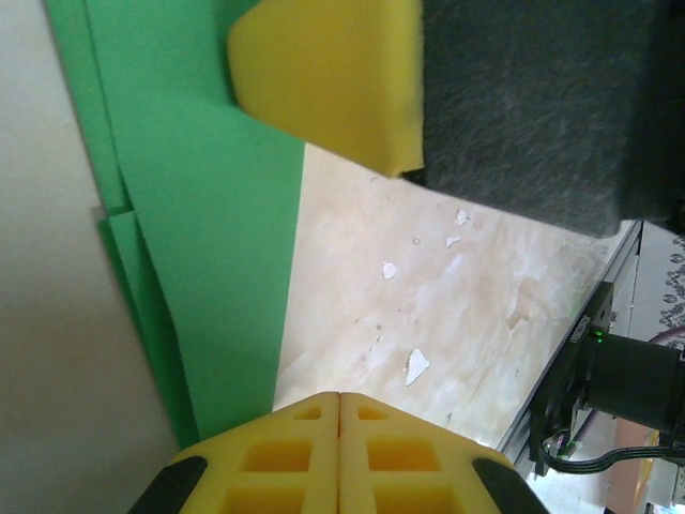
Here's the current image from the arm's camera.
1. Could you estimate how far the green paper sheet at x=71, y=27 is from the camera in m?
Roughly 0.059 metres from the viewpoint.
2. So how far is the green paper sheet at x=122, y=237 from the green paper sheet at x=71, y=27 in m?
Around 0.031 metres.
